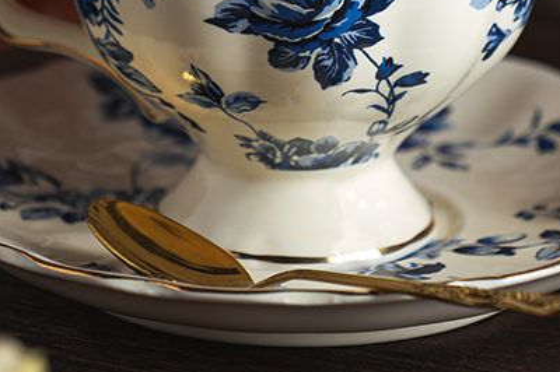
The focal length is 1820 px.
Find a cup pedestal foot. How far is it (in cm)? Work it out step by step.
Position in the image: (303, 211)
Opposite edges: (160, 206), (431, 217)
Apparent span = √((431 − 160)² + (217 − 206)²) = 271 px
True span ≈ 5.0 cm
Depth = focal length × true span / apparent span = 1820 × 5.0 / 271 = 33.6 cm
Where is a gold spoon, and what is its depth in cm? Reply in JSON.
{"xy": [226, 273], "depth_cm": 30.7}
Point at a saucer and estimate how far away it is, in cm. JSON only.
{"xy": [451, 158], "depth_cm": 38.2}
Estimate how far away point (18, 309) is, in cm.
31.5
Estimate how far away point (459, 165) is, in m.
0.379
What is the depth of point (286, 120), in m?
0.321
